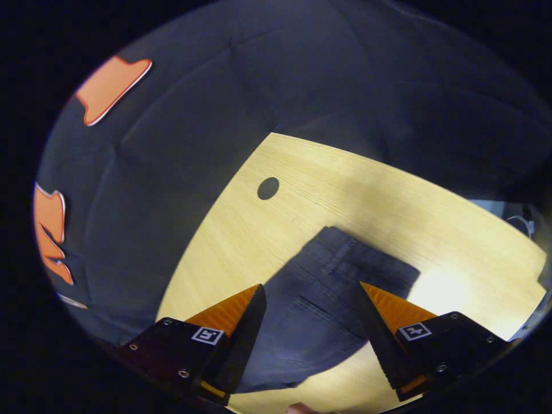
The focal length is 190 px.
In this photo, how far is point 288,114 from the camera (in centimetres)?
47.6

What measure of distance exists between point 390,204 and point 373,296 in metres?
0.173

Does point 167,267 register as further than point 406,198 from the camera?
Yes

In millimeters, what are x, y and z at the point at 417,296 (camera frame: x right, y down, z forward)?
(167, 126, 150)

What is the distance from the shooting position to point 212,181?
44.7 centimetres

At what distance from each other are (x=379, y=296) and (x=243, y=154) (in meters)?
0.464

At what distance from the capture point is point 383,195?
0.241 meters

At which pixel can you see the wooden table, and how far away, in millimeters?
(383, 200), 238 millimeters

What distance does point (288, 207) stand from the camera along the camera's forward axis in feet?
1.102

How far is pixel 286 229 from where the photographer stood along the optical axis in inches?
12.45

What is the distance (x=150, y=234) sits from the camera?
0.385 metres

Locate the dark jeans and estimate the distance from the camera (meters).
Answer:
(325, 293), 0.219 meters

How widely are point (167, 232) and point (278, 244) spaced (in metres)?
0.310

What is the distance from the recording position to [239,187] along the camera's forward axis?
45.2cm

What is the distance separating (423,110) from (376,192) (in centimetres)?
44.9

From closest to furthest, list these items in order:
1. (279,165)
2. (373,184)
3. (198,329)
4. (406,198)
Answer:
(198,329)
(406,198)
(373,184)
(279,165)

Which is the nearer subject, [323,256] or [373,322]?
[373,322]

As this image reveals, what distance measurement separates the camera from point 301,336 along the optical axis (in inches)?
7.96

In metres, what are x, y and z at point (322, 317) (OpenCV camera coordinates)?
(0.057, 0.169, 0.201)
